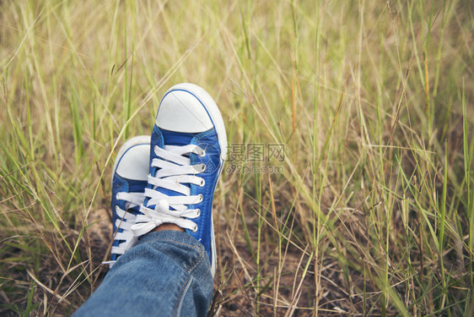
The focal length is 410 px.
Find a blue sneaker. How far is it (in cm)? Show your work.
Position in the image: (184, 165)
Edges: (191, 84), (212, 275)
Size in pixels = sqrt((212 - 191)**2 + (275 - 84)**2) = 192 px
Actual size ~ 25.2 cm
Distance = focal length * actual size / size in pixels = 410 * 25.2 / 192 = 53.8 cm
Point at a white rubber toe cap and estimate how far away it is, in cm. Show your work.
Position in the image: (182, 112)
Edges: (160, 104), (212, 125)
Size in pixels = sqrt((212 - 160)**2 + (125 - 104)**2) = 56 px
Actual size ~ 7.4 cm
Distance = focal length * actual size / size in pixels = 410 * 7.4 / 56 = 54.2 cm
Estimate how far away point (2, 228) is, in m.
0.494
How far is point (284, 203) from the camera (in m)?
0.557
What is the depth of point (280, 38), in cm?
64.7
